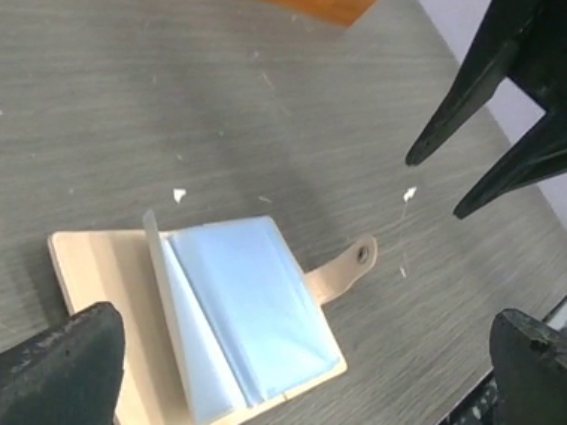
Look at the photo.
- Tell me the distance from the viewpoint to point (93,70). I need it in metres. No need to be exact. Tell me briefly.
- The range from the camera to point (93,70) is 0.37 metres.
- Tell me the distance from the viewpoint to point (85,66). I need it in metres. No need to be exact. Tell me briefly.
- The range from the camera to point (85,66) is 0.37 metres.
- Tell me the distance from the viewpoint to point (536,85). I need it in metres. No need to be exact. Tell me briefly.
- The range from the camera to point (536,85) is 0.30 metres.
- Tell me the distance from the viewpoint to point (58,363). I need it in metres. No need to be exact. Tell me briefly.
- The range from the camera to point (58,363) is 0.11 metres.
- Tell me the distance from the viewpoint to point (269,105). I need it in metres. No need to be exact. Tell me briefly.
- The range from the camera to point (269,105) is 0.46 metres.
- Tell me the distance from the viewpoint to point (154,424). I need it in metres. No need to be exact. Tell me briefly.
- The range from the camera to point (154,424) is 0.26 metres.
